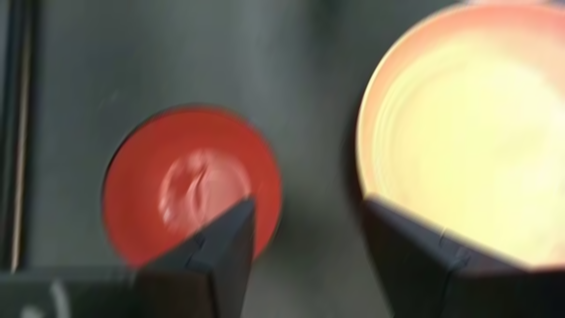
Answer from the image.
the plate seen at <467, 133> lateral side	right
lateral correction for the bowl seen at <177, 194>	left
